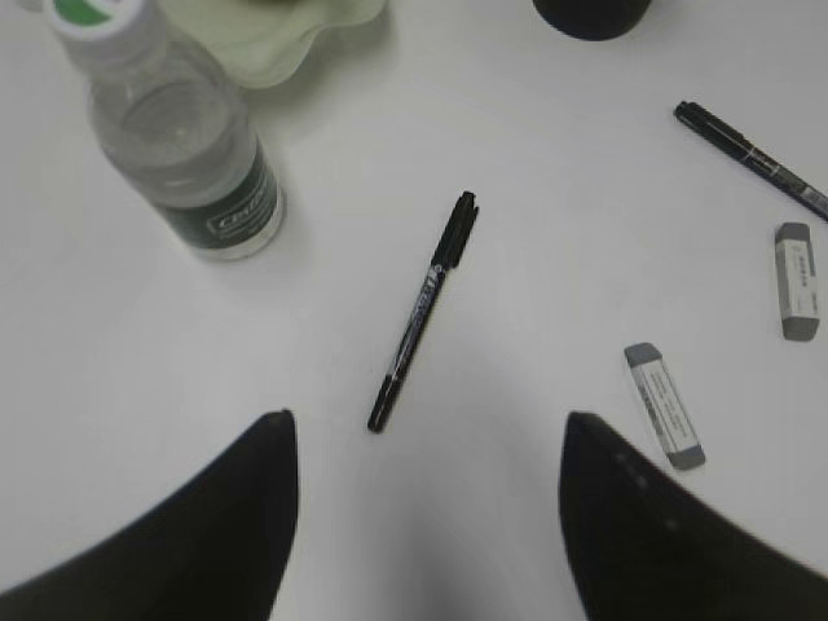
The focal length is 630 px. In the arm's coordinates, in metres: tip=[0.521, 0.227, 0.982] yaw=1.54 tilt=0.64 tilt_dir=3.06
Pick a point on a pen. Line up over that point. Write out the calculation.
Pen: at (424, 311)
Going straight down, the gripper lands at: (405, 470)
Gap right in the picture: about 0.009 m
Gap up in the picture: about 0.082 m
Picture right, in the arm's axes = (cos(yaw), sin(yaw)) = (cos(1.54), sin(1.54)) = (0.031, 1.000)
Picture up, in the arm's axes = (-sin(yaw), cos(yaw)) = (-1.000, 0.031)
Move = gap right * picture right + gap up * picture up = 0.009 * (0.031, 1.000) + 0.082 * (-1.000, 0.031) = (-0.082, 0.012) m
Target = tip + move = (0.521, 0.227) + (-0.082, 0.012) = (0.439, 0.239) m
Length of the move = sqrt((-0.082)^2 + 0.012^2) = 0.083 m
Lined up before the move (within 0.02 m)? 0.083 >= 0.02, so no
